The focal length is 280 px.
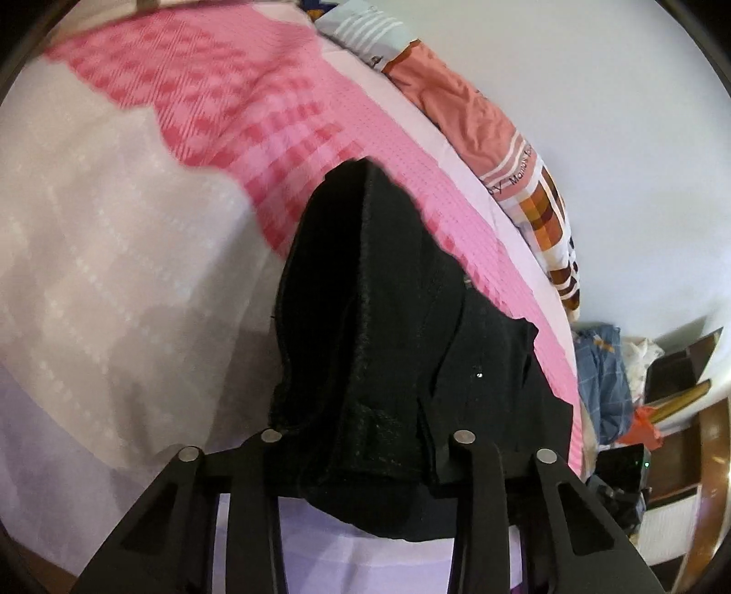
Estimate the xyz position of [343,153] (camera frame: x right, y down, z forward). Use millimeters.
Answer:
(-17, -110, 178)

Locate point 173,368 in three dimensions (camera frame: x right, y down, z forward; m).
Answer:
(-0.057, 0.017, 0.067)

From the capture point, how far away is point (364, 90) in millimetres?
264

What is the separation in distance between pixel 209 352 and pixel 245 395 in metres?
0.019

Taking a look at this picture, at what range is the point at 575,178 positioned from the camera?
0.502 meters

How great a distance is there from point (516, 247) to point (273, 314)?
48.2cm

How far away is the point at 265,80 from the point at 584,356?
1.141 meters

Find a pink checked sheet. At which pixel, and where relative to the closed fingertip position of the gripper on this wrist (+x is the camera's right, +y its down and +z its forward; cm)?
(255, 104), offset (-5.8, -14.1, -2.1)

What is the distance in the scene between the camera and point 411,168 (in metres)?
0.250

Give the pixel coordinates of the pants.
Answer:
[365,320]

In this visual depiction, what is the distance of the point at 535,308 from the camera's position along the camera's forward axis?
41.8 centimetres

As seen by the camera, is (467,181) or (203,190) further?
(467,181)

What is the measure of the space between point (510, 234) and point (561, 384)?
30.6 centimetres

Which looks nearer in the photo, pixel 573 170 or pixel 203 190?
pixel 203 190

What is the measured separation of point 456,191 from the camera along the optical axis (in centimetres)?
32.0

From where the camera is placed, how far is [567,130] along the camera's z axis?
418 millimetres

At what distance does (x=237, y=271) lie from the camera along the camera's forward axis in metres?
0.092

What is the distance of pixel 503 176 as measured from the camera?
0.429m

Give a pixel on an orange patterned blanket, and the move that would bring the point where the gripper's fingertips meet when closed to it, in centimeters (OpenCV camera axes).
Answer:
(461, 100), offset (15.8, -38.3, 22.6)

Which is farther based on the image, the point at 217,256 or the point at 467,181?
the point at 467,181
